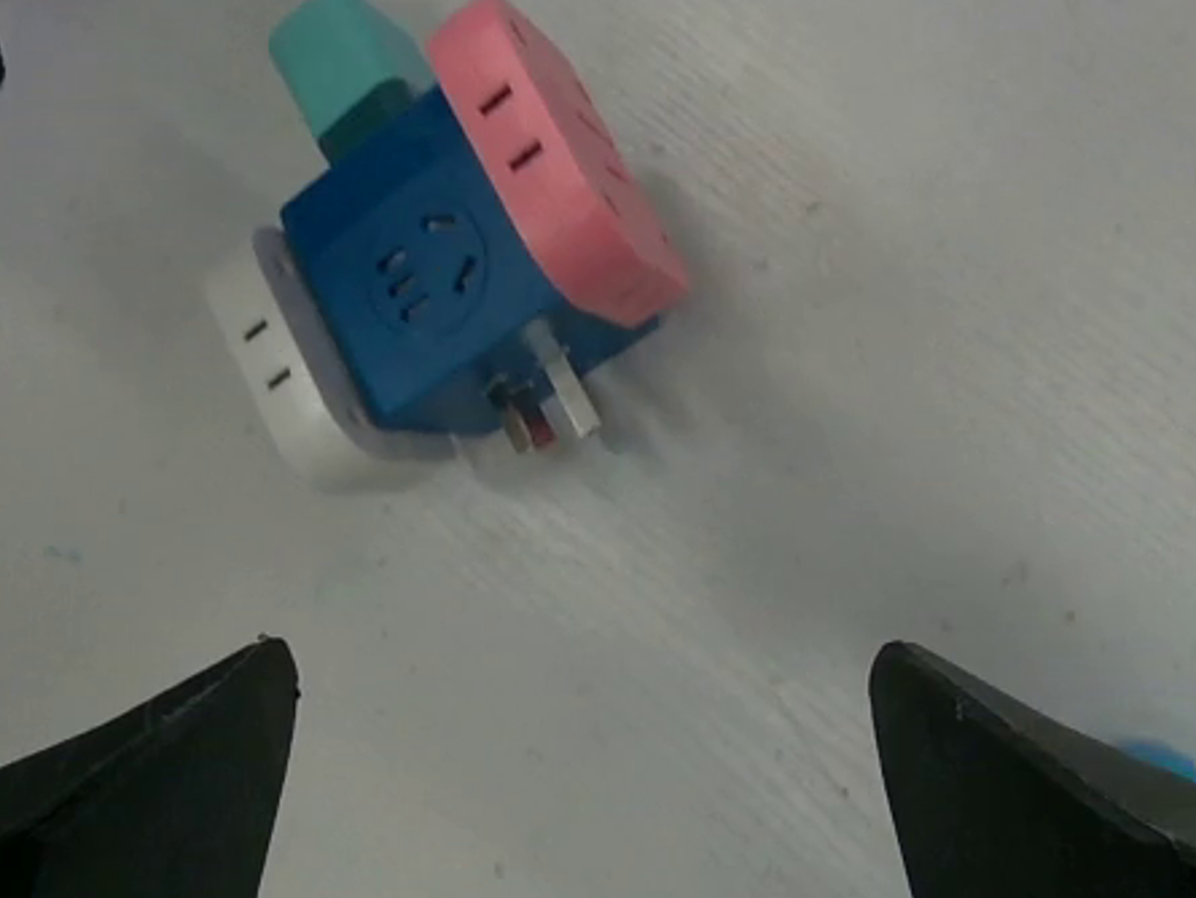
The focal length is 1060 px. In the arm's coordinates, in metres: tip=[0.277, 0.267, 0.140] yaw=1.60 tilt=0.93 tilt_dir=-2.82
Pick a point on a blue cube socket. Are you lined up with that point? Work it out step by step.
Blue cube socket: at (412, 256)
Going straight down, the gripper lands at: (769, 611)
Gap right in the picture: about -0.066 m
Gap up in the picture: about 0.080 m
Picture right, in the arm's axes = (cos(yaw), sin(yaw)) = (cos(1.60), sin(1.60)) = (-0.029, 1.000)
Picture up, in the arm's axes = (-sin(yaw), cos(yaw)) = (-1.000, -0.029)
Move = gap right * picture right + gap up * picture up = -0.066 * (-0.029, 1.000) + 0.080 * (-1.000, -0.029) = (-0.078, -0.068) m
New position = tip + move = (0.277, 0.267) + (-0.078, -0.068) = (0.199, 0.199) m
Distance to move = sqrt((-0.078)^2 + (-0.068)^2) = 0.103 m
Lined up (within 0.02 m)? 0.103 >= 0.02, so no
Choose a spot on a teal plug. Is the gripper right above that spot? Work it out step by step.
Teal plug: at (350, 68)
Going straight down, the gripper lands at: (769, 611)
Gap right in the picture: about -0.086 m
Gap up in the picture: about 0.128 m
Picture right, in the arm's axes = (cos(yaw), sin(yaw)) = (cos(1.60), sin(1.60)) = (-0.029, 1.000)
Picture up, in the arm's axes = (-sin(yaw), cos(yaw)) = (-1.000, -0.029)
Move = gap right * picture right + gap up * picture up = -0.086 * (-0.029, 1.000) + 0.128 * (-1.000, -0.029) = (-0.126, -0.090) m
New position = tip + move = (0.277, 0.267) + (-0.126, -0.090) = (0.151, 0.177) m
Distance to move = sqrt((-0.126)^2 + (-0.090)^2) = 0.155 m
Lined up (within 0.02 m)? 0.155 >= 0.02, so no
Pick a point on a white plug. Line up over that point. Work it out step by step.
White plug: at (280, 342)
Going straight down, the gripper lands at: (769, 611)
Gap right in the picture: about -0.092 m
Gap up in the picture: about 0.061 m
Picture right, in the arm's axes = (cos(yaw), sin(yaw)) = (cos(1.60), sin(1.60)) = (-0.029, 1.000)
Picture up, in the arm's axes = (-sin(yaw), cos(yaw)) = (-1.000, -0.029)
Move = gap right * picture right + gap up * picture up = -0.092 * (-0.029, 1.000) + 0.061 * (-1.000, -0.029) = (-0.058, -0.094) m
New position = tip + move = (0.277, 0.267) + (-0.058, -0.094) = (0.219, 0.173) m
Distance to move = sqrt((-0.058)^2 + (-0.094)^2) = 0.110 m
Lined up already (within 0.02 m)? 0.110 >= 0.02, so no
